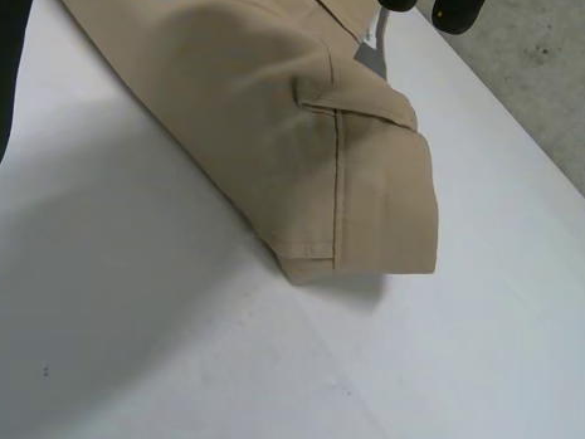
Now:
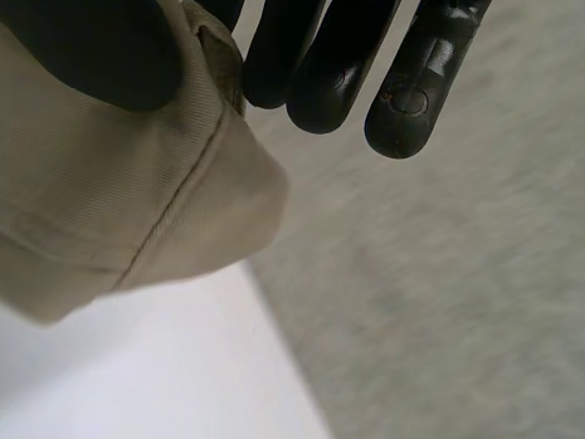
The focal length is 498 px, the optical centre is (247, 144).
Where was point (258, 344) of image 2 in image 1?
[566, 201]
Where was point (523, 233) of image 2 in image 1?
out of view
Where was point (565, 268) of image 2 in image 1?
out of view
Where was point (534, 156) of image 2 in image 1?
out of view
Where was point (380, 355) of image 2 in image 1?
out of view
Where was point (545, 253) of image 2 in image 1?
out of view
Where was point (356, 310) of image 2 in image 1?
out of view
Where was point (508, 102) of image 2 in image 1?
out of view
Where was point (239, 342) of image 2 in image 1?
[548, 198]
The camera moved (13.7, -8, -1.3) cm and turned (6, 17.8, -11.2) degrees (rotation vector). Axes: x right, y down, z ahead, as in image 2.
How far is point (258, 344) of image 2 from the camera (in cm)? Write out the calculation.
Match in image 1: (566, 201)
Lens distortion: small
Without the rotation = (566, 201) rotated by (-6, -17.8, 11.2) degrees = (365, 285)
Disparity in x = 365 - 258 = 107 px
Pixels from centre = 365 - 247 = 118 px
Depth = (focal length * move right - pixels from centre * move ahead) / disparity = (498 * 13.7 - 118 * (-1.3)) / 107 = (6822.6 - (-153.4)) / 107 = 6976 / 107 = 65.2 cm
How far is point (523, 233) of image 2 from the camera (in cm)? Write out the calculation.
Match in image 1: out of view, so can't triangulate
Depth: about 59.1 cm
